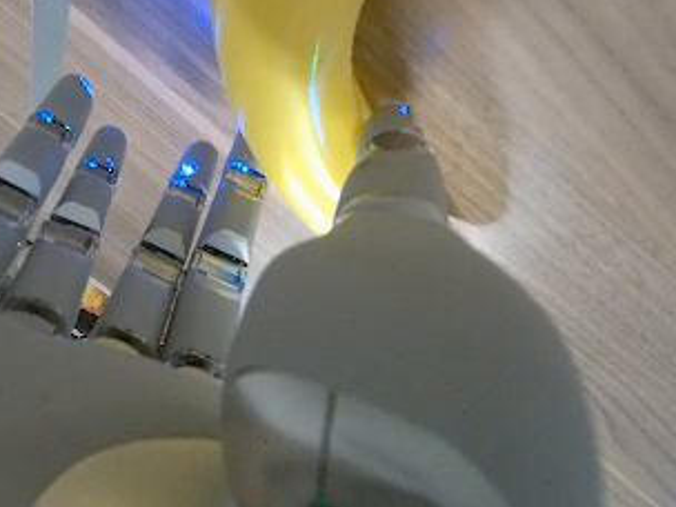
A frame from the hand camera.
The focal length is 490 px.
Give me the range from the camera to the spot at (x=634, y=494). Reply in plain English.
Along the camera's viewing axis, the spot at (x=634, y=494) is 34.1 cm out.
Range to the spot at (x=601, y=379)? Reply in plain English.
The picture puts the spot at (x=601, y=379) at a depth of 24.8 cm.
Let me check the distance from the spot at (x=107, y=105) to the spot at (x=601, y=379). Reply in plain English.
The direct distance between the spot at (x=107, y=105) and the spot at (x=601, y=379) works out to 25.4 cm.
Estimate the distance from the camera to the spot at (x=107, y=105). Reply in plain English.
In camera coordinates, the spot at (x=107, y=105) has a depth of 23.4 cm.
